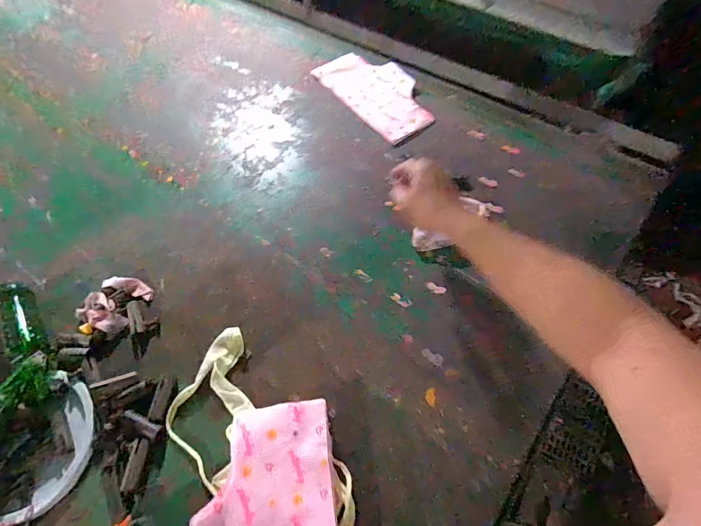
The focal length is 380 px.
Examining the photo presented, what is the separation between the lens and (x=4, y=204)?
29.82 inches

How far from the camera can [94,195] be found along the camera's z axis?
76.6 cm

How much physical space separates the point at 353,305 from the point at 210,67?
73.6 centimetres

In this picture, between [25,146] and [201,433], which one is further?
[25,146]

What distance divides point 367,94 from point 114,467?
32.45 inches

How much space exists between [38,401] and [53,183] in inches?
18.05

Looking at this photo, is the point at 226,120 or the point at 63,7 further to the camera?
the point at 63,7

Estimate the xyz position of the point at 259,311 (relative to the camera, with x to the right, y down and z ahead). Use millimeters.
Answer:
(-151, 80, 628)

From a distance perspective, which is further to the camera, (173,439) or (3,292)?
(3,292)

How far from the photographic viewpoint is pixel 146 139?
0.837 m

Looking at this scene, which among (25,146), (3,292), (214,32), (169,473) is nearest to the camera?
(169,473)

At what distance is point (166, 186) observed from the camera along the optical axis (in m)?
0.767

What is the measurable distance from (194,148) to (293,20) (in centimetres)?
50.7

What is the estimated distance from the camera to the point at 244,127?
2.740 feet

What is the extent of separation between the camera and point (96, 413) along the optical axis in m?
0.552

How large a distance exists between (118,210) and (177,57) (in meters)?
0.486

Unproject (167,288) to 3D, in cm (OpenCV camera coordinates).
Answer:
(-31.9, 4.5, 66.2)

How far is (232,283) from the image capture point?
65.6cm

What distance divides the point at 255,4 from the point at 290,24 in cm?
13.4

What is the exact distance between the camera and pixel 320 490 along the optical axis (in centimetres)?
47.7

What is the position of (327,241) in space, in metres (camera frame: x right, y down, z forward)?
(-0.042, -0.038, 0.695)

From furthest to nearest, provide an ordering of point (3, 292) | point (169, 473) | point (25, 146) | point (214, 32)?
point (214, 32)
point (25, 146)
point (3, 292)
point (169, 473)

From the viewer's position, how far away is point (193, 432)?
1.784 feet
